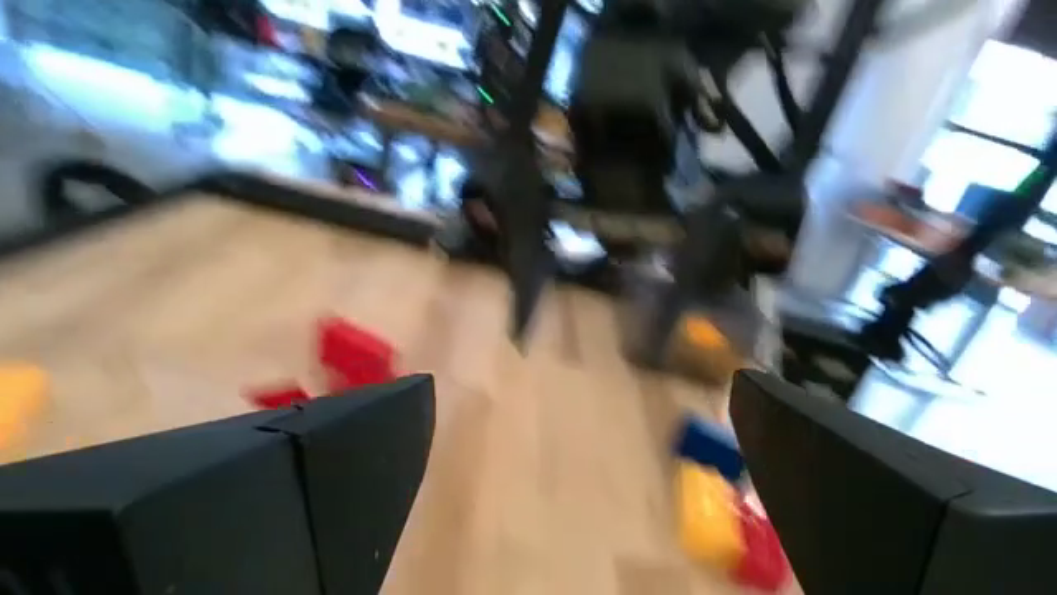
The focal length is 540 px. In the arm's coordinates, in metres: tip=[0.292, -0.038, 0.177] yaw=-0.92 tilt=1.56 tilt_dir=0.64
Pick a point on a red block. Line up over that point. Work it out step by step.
Red block: pixel (357, 356)
Spot straight below the gripper: below the picture
Gap right in the picture ≈ -0.102 m
Gap up in the picture ≈ 0.262 m
Picture right, in the arm's axes = (cos(yaw), sin(yaw)) = (cos(-0.92), sin(-0.92)) = (0.606, -0.796)
Picture up, in the arm's axes = (-sin(yaw), cos(yaw)) = (0.796, 0.606)
Move = gap right × picture right + gap up × picture up = -0.102 × (0.606, -0.796) + 0.262 × (0.796, 0.606) = (0.147, 0.240) m
Goal = tip + move = (0.292, -0.038) + (0.147, 0.240) = (0.439, 0.202) m
Distance to move = √(0.147² + 0.240²) = 0.281 m
Lined up already (within 0.02 m)? 0.281 ≥ 0.02, so no
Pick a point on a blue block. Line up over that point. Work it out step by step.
Blue block: pixel (706, 445)
Spot straight below the gripper: below the picture
Gap right in the picture ≈ 0.175 m
Gap up in the picture ≈ 0.259 m
Picture right, in the arm's axes = (cos(yaw), sin(yaw)) = (cos(-0.92), sin(-0.92)) = (0.606, -0.796)
Picture up, in the arm's axes = (-sin(yaw), cos(yaw)) = (0.796, 0.606)
Move = gap right × picture right + gap up × picture up = 0.175 × (0.606, -0.796) + 0.259 × (0.796, 0.606) = (0.312, 0.018) m
Goal = tip + move = (0.292, -0.038) + (0.312, 0.018) = (0.604, -0.020) m
Distance to move = √(0.312² + 0.018²) = 0.313 m
Lined up already (within 0.02 m)? 0.313 ≥ 0.02, so no
